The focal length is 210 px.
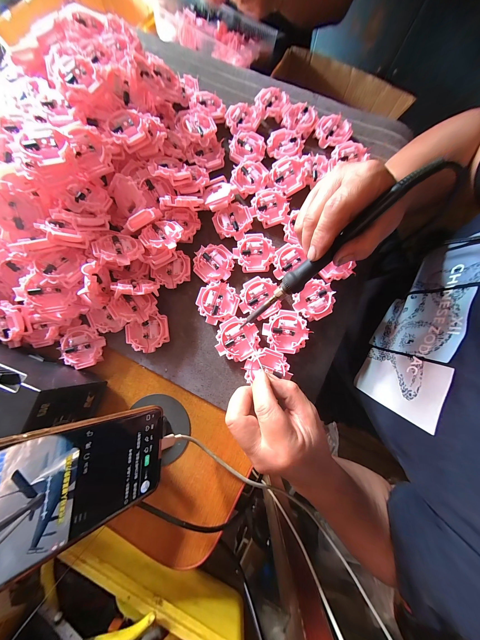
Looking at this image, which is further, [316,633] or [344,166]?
[316,633]

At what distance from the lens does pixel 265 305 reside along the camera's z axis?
0.736 ft

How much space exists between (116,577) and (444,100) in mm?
1553

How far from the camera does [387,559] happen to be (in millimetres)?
226

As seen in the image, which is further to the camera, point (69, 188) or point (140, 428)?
point (69, 188)

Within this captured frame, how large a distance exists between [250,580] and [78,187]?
0.74 metres

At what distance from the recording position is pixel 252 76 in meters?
0.34

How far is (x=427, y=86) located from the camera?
0.77 meters

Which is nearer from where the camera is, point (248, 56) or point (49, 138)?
point (49, 138)

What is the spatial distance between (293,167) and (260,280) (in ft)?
0.56

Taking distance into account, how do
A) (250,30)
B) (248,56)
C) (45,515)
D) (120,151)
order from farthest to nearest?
(250,30), (248,56), (120,151), (45,515)

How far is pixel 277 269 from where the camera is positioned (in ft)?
0.89

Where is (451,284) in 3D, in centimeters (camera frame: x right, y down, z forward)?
(22.8, -3.8, 22.2)

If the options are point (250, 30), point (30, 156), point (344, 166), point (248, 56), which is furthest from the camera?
point (250, 30)

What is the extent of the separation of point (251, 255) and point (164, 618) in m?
0.41

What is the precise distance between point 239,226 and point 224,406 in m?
0.24

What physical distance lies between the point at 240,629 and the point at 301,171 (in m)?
0.57

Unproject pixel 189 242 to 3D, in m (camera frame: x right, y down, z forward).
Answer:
(-0.072, -0.109, 0.289)

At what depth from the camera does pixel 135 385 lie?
265 mm

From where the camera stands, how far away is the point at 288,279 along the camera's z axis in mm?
203

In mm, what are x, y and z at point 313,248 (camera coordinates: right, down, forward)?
(65, -63, 183)

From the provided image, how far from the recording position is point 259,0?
49.1 cm

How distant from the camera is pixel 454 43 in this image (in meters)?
0.70
